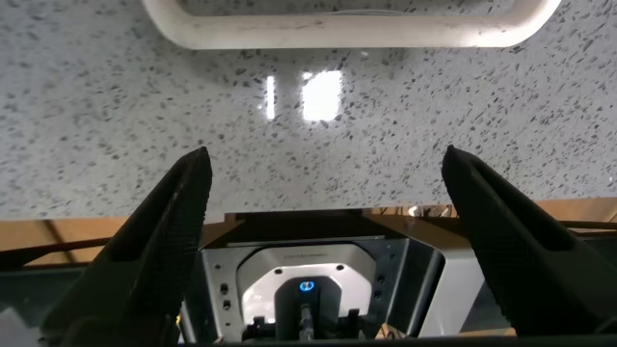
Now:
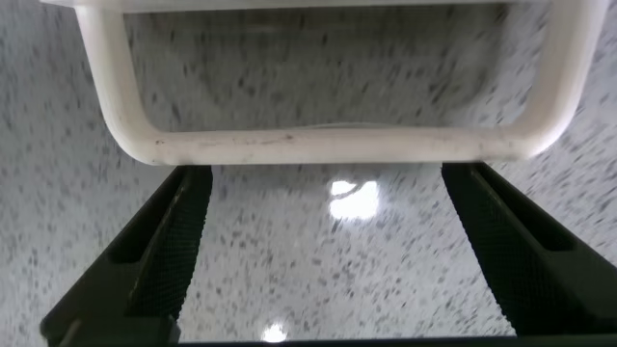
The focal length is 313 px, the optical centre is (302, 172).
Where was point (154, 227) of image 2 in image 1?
on the gripper
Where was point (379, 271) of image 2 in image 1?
[378, 112]
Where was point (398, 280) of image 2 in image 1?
[395, 122]
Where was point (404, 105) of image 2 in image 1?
out of view
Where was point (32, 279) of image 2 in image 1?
[14, 128]
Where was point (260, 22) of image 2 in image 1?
out of view
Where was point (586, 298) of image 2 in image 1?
on the gripper
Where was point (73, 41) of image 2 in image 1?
out of view
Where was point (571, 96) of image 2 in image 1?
out of view
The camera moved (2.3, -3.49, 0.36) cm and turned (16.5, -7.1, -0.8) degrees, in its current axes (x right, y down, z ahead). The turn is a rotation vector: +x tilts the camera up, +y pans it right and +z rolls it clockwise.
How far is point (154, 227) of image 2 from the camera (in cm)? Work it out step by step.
In image 1: it moves with the camera, so can't triangulate
Estimated depth ≈ 8.1 cm
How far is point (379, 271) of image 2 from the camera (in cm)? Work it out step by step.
In image 1: (378, 112)
Lens distortion: small
Corrected for the turn = (378, 112) rotated by (-16.5, 7.1, 0.8) degrees = (420, 204)
Shift in y = 204 - 271 = -67 px
Pixels from centre = 204 - 172 = 32 px
Depth = (focal length · move down - pixels from centre · move ahead) / shift = (313 · (-3.49) - 32 · 0.36) / (-67) = (-1092.37 - 11.52) / (-67) = -1103.89 / (-67) = 16.5 cm
